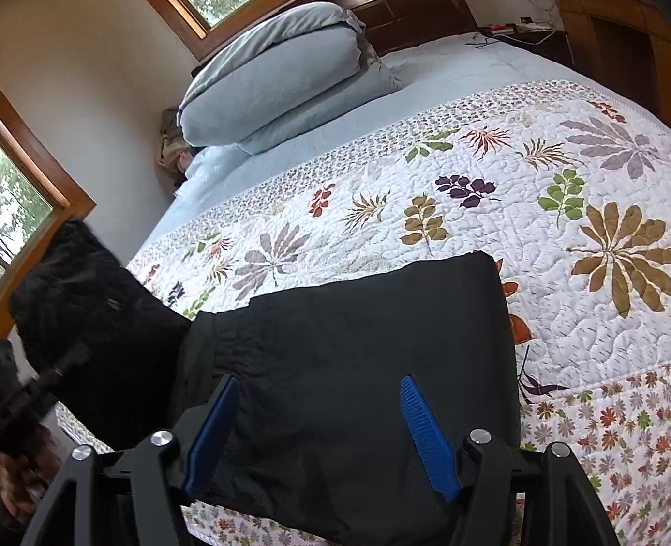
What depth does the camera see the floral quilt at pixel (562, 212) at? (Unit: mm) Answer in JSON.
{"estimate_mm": 246}
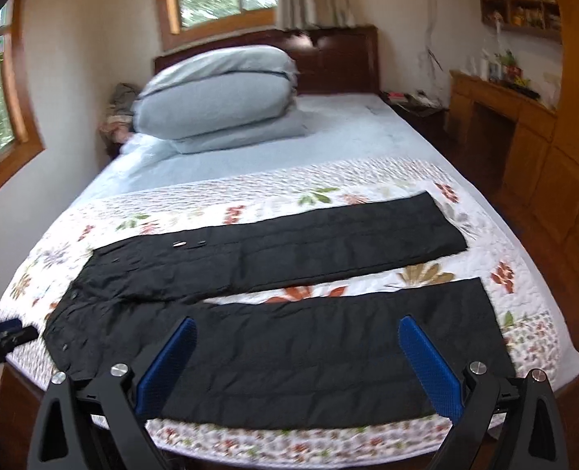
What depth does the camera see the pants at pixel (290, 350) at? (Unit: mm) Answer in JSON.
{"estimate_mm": 341}
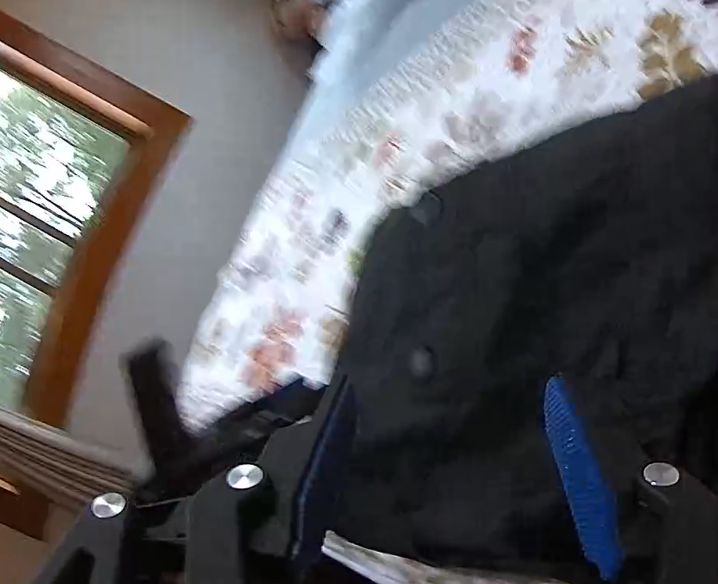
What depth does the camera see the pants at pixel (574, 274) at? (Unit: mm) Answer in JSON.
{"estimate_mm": 191}
